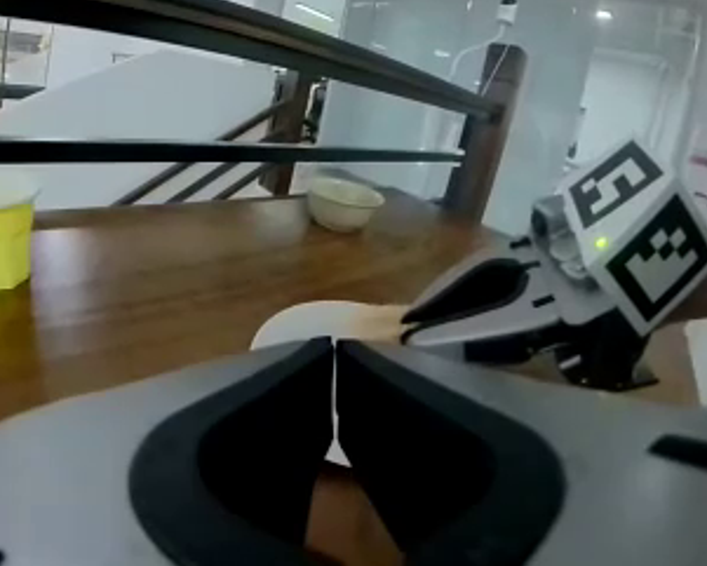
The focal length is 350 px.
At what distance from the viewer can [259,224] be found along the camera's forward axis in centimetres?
44.8

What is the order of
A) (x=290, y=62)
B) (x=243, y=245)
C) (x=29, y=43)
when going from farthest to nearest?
(x=29, y=43) → (x=290, y=62) → (x=243, y=245)

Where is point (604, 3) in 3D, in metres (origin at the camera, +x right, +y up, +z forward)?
(2.294, 2.208, 2.081)

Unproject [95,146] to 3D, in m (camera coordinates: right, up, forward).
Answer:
(-0.351, 0.162, 0.383)

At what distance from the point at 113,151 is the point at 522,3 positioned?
12.060 ft

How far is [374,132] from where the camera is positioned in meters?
3.535

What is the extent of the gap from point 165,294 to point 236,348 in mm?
83

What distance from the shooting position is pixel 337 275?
0.385 meters

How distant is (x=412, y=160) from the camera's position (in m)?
1.009

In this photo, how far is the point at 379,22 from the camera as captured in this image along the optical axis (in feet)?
11.201

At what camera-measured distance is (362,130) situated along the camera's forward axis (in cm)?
360.4

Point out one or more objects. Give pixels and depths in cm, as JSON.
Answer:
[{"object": "white plate", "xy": [313, 325], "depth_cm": 28.9}, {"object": "small pale bowl", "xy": [344, 200], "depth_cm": 49.8}]

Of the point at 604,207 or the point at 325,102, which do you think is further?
the point at 325,102

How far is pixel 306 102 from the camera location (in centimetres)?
221.4

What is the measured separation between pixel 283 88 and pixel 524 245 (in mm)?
2405

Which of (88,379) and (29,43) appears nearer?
(88,379)

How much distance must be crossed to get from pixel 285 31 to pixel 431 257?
0.425 m

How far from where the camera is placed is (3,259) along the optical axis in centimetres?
19.8
